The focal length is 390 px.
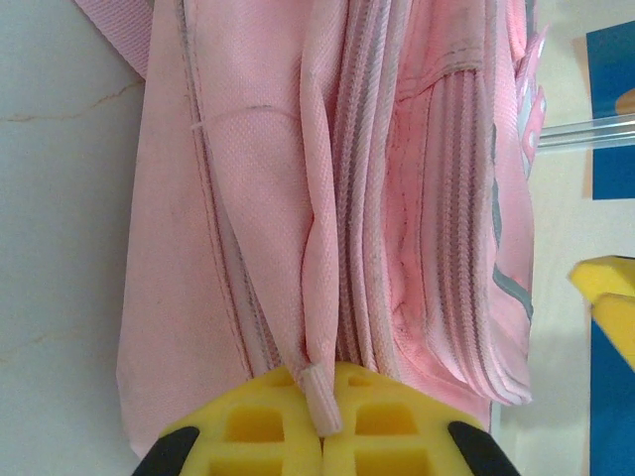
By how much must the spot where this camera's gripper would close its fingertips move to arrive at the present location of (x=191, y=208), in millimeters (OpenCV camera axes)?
(-37, -43, 15)

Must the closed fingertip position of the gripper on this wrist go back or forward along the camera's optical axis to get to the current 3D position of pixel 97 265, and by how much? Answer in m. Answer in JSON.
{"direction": "forward", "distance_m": 0.047}

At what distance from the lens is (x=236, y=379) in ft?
0.342

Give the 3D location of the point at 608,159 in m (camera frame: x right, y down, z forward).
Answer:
(0.520, -0.140, 0.690)

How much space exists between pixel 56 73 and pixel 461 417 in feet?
0.510

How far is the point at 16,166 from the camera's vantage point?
0.121 meters

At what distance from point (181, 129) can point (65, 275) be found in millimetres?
69

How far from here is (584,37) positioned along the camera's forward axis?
1.630ft

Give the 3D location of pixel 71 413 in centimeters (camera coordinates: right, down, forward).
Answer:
(-8.5, 6.1, 13.3)

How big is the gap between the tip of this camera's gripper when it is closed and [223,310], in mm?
33

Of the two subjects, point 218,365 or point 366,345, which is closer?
point 366,345

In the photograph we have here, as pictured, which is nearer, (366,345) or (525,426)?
(366,345)

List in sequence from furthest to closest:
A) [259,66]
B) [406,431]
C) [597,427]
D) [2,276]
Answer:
[597,427], [2,276], [259,66], [406,431]

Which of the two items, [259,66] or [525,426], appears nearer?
[259,66]

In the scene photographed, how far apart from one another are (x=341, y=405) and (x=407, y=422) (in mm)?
12

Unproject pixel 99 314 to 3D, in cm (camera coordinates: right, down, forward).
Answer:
(-8.0, 2.8, 14.1)

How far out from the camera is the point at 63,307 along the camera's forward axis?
5.18 inches

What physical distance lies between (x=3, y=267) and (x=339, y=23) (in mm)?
121

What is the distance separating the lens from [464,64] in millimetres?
94

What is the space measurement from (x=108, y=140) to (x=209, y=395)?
3.91 inches

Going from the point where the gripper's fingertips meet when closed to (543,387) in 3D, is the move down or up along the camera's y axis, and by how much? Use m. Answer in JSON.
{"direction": "down", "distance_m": 0.230}

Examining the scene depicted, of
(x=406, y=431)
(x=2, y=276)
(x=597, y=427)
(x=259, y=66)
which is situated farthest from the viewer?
(x=597, y=427)

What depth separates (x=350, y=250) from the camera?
0.085 metres

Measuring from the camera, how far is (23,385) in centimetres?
12.3

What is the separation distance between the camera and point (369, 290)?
0.086m

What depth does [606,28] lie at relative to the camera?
0.478 meters
